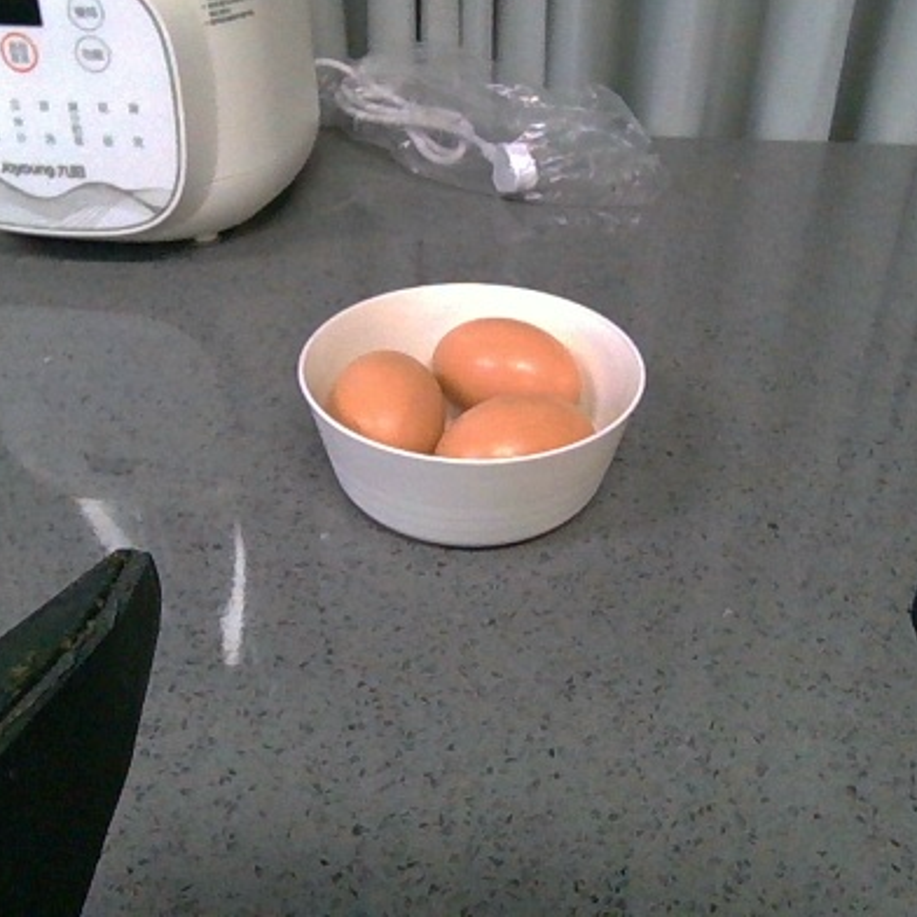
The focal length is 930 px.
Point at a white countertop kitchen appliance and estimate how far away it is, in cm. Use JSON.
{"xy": [97, 33], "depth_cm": 42.8}
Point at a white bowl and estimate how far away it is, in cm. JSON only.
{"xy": [445, 501], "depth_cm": 28.7}
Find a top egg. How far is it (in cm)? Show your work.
Position in the image: (492, 356)
Edge pixels: (434, 365), (574, 359)
Apparent span = sqrt((574 - 434)^2 + (365 - 359)^2) = 140 px
Actual span: about 5.2 cm
Depth = focal length * actual span / apparent span = 930 * 5.2 / 140 = 34.5 cm
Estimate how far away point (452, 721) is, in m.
0.252
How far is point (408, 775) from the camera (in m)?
0.237
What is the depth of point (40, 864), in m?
0.077
